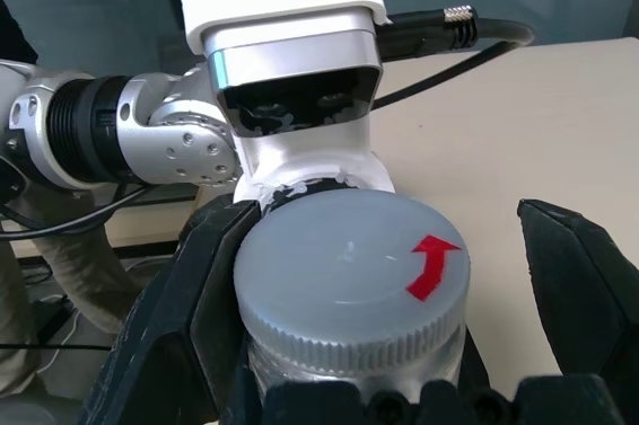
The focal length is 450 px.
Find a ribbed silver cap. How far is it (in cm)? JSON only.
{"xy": [352, 275], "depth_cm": 8.7}
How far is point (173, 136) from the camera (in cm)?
19.4
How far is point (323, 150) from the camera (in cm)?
15.2
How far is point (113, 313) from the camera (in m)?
0.903
